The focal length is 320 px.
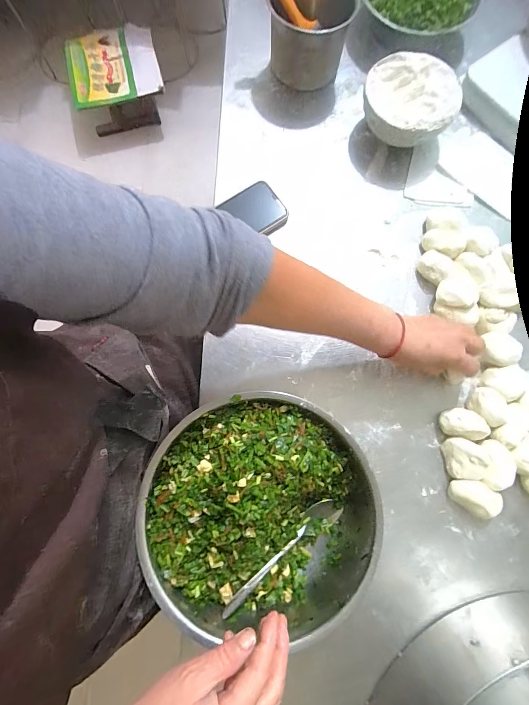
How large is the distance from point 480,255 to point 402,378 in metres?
0.212

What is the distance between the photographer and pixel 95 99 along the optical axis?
1.274 metres

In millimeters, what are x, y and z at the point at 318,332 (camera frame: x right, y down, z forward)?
(58, -22, 343)

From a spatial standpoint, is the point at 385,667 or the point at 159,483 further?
the point at 385,667

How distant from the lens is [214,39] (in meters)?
1.555

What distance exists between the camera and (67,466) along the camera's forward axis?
19.2 cm

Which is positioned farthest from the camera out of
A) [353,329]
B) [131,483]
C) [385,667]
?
[385,667]

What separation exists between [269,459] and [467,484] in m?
0.269

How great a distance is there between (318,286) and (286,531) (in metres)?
0.280

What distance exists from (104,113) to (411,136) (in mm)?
1487

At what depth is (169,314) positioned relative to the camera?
0.238 meters

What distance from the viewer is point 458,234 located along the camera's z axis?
469mm

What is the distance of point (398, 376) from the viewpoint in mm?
450

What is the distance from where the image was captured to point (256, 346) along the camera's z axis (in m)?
0.450

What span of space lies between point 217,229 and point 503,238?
1.533ft

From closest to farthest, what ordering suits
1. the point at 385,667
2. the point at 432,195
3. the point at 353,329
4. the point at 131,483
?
the point at 131,483 < the point at 353,329 < the point at 385,667 < the point at 432,195

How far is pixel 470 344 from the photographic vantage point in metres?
0.381

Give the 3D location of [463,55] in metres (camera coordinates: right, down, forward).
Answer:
(0.351, -0.525, 0.561)

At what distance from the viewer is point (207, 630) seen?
0.323 meters

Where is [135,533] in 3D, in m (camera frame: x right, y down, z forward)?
(-0.133, 0.186, 0.327)

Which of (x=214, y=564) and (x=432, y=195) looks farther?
(x=432, y=195)

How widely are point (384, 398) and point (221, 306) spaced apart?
0.949 ft
